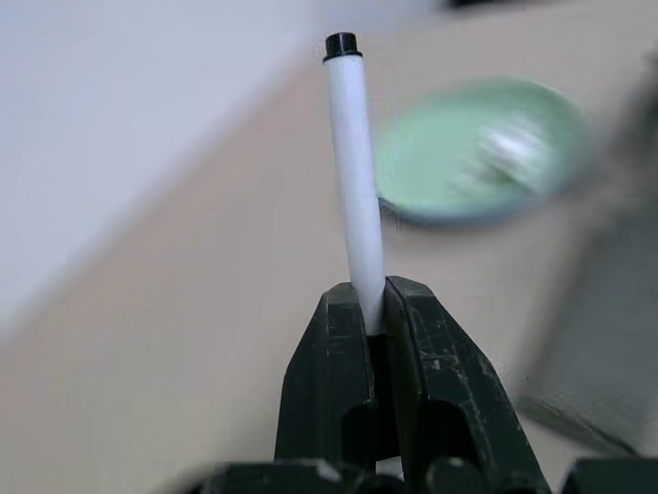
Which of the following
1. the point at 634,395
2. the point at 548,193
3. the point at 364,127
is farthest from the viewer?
the point at 548,193

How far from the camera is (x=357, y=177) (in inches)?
3.55

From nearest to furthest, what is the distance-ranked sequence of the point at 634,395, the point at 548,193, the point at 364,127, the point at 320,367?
the point at 320,367
the point at 364,127
the point at 634,395
the point at 548,193

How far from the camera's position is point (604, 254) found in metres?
0.276

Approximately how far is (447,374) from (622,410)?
0.708 ft

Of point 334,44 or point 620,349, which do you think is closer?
point 334,44

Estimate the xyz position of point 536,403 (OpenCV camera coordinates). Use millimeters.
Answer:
(117, 88, 229)

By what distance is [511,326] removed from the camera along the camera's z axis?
265 mm

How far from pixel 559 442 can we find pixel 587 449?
1.3cm

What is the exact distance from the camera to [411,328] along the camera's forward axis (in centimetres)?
7.2

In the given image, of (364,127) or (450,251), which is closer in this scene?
(364,127)

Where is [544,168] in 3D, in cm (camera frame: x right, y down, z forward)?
(18.2, -6.8, 34.1)

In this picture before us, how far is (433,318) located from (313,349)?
23 mm

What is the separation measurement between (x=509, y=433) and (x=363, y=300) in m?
0.039

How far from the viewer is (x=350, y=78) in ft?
0.283

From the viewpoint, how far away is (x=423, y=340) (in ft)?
0.228

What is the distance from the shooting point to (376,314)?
0.089 meters

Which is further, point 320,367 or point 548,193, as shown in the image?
point 548,193

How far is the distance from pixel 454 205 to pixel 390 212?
6.0cm

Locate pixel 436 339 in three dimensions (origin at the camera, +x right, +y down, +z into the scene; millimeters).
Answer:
(18, 15, 70)

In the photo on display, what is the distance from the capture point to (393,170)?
416 millimetres

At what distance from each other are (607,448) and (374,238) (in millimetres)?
206

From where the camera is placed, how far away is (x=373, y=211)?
0.091 m
